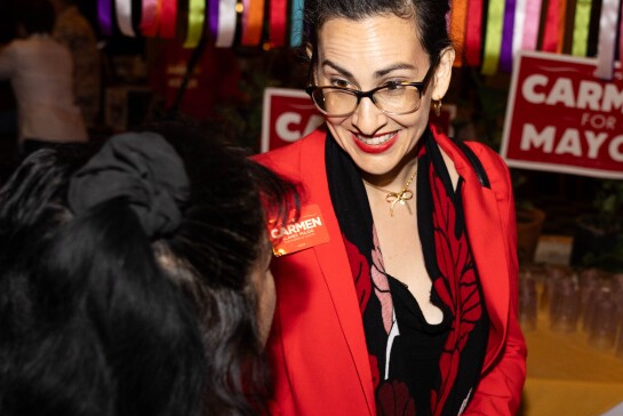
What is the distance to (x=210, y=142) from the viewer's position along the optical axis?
3.35ft

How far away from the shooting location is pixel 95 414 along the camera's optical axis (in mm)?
843

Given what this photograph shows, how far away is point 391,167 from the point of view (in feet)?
5.18

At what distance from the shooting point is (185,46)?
117 inches

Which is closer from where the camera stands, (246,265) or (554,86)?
(246,265)

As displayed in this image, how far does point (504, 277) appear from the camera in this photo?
1.72 metres

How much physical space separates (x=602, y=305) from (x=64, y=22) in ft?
16.1

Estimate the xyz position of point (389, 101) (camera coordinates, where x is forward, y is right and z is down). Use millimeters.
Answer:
(1552, 142, -194)

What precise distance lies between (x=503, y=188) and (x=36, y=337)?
1.20 meters

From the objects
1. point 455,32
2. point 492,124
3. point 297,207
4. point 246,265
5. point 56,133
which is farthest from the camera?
point 56,133

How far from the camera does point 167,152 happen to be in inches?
35.1

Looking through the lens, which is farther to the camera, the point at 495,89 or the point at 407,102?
the point at 495,89

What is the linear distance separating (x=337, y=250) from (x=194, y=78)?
13.9ft

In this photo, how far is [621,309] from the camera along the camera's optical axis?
268 centimetres

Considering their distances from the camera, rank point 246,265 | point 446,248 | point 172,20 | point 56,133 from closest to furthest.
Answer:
point 246,265 < point 446,248 < point 172,20 < point 56,133

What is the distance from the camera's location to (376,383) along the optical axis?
1.59 m

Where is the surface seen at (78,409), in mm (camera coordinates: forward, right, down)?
(840, -230, 199)

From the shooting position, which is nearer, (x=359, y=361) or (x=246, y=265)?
(x=246, y=265)

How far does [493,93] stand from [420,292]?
9.39 ft

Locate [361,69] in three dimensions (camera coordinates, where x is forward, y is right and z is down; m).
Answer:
(1.52, 0.09, -0.25)

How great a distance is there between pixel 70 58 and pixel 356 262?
161 inches

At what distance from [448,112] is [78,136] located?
2633mm

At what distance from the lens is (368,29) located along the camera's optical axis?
4.99 ft
